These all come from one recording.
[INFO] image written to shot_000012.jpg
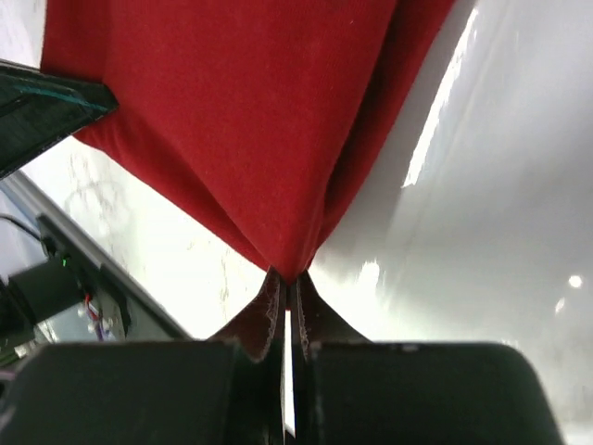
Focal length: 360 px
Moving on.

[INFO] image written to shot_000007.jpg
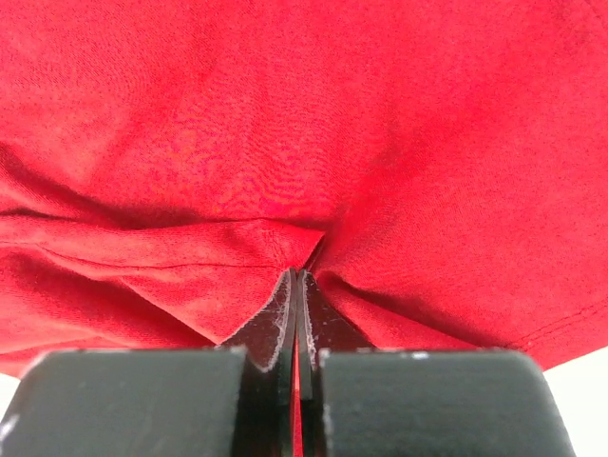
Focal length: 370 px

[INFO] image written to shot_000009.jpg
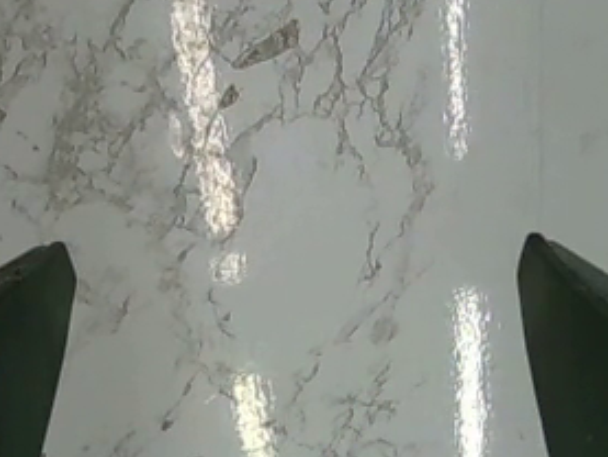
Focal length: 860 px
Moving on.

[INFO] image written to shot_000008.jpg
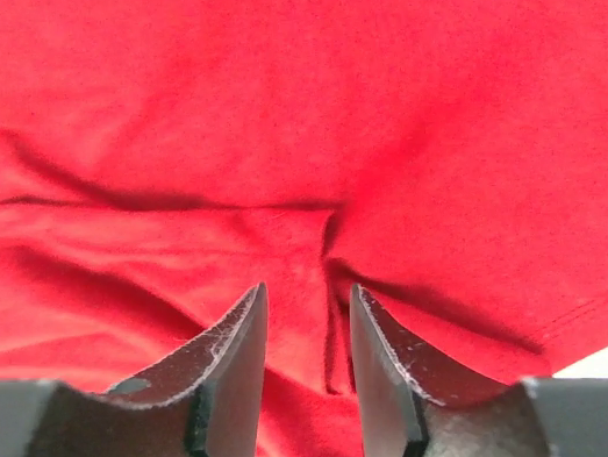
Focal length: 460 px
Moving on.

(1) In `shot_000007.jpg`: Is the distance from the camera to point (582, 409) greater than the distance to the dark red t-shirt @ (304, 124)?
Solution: Yes
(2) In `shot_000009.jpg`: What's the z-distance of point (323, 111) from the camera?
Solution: 0.302 m
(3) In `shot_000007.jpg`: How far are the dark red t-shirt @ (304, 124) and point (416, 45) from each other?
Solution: 0.047 m
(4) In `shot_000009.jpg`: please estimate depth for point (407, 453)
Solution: 0.397 m
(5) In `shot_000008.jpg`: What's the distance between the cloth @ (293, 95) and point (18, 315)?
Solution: 0.168 m
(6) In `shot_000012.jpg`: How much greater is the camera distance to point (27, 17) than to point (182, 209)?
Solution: 0.079 m
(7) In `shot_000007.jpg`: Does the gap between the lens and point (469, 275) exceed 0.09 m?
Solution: Yes
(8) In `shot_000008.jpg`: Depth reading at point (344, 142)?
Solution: 0.179 m
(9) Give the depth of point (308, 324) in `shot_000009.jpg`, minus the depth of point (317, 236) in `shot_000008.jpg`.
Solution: 0.148 m
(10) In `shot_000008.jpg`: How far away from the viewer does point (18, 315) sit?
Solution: 0.218 m
